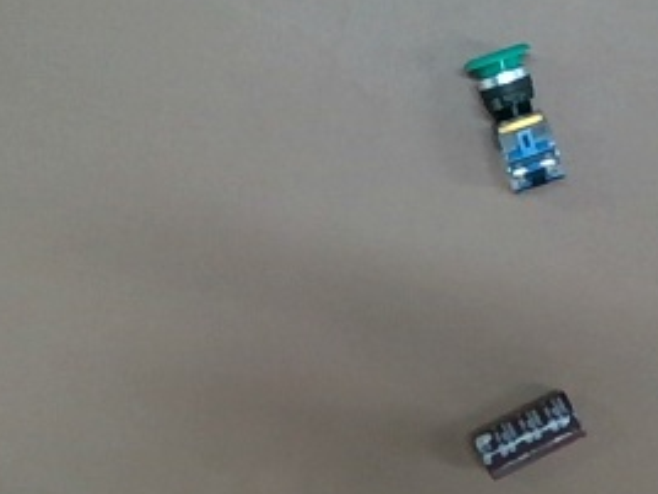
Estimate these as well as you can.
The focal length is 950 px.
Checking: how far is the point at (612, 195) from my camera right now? About 55.1 centimetres.
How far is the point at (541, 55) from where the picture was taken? The depth is 54.2 centimetres.
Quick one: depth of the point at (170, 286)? The point at (170, 286) sits about 58.0 centimetres away.
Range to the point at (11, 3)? 56.3 centimetres from the camera.
